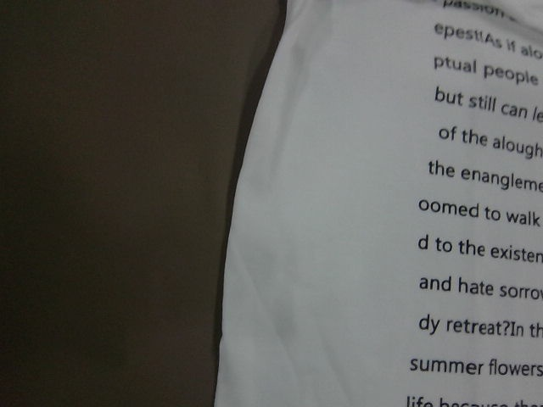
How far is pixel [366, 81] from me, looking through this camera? That's 22.9 cm.
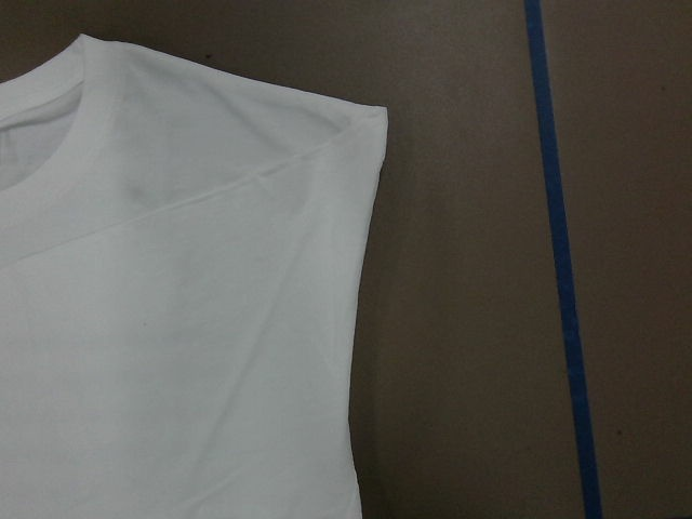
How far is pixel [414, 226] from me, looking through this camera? That's 31.6 cm.
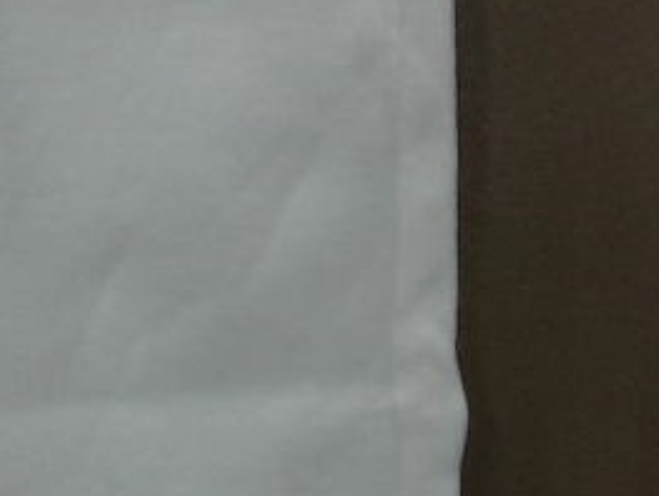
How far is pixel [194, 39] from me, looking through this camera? That's 13.8 cm.
